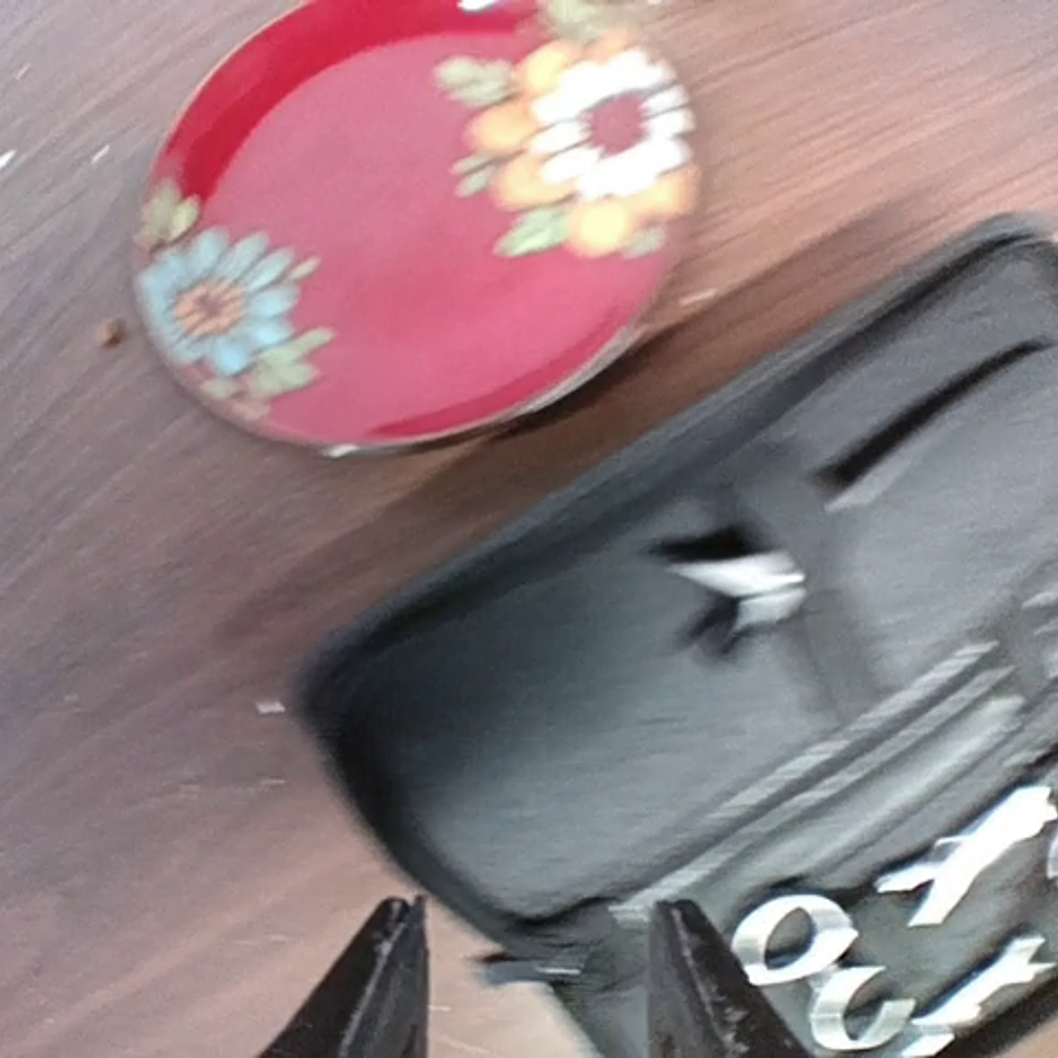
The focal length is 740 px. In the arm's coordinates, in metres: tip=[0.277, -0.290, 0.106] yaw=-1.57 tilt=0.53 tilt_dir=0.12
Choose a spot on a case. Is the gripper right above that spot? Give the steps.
Case: pixel (688, 686)
Spot straight below the gripper: (560, 807)
Gap right in the image ~ 0.028 m
Gap up in the image ~ 0.029 m
Image right, in the arm's axes = (cos(yaw), sin(yaw)) = (cos(-1.57), sin(-1.57)) = (0.001, -1.000)
Image up, in the arm's axes = (-sin(yaw), cos(yaw)) = (1.000, 0.001)
Move = gap right * image right + gap up * image up = 0.028 * (0.001, -1.000) + 0.029 * (1.000, 0.001) = (0.029, -0.028) m
Goal = tip + move = (0.277, -0.290) + (0.029, -0.028) = (0.306, -0.318) m
Length of the move = sqrt(0.029**2 + (-0.028)**2) = 0.040 m
Lined up (within 0.02 m)? 0.040 >= 0.02, so no
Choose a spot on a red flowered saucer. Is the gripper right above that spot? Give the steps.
Red flowered saucer: pixel (404, 221)
Spot straight below the gripper: (560, 807)
Gap right in the image ~ -0.043 m
Gap up in the image ~ 0.152 m
Image right, in the arm's axes = (cos(yaw), sin(yaw)) = (cos(-1.57), sin(-1.57)) = (0.001, -1.000)
Image up, in the arm's axes = (-sin(yaw), cos(yaw)) = (1.000, 0.001)
Move = gap right * image right + gap up * image up = -0.043 * (0.001, -1.000) + 0.152 * (1.000, 0.001) = (0.152, 0.043) m
Goal = tip + move = (0.277, -0.290) + (0.152, 0.043) = (0.429, -0.247) m
Length of the move = sqrt(0.152**2 + 0.043**2) = 0.158 m
Lined up (within 0.02 m)? 0.158 >= 0.02, so no
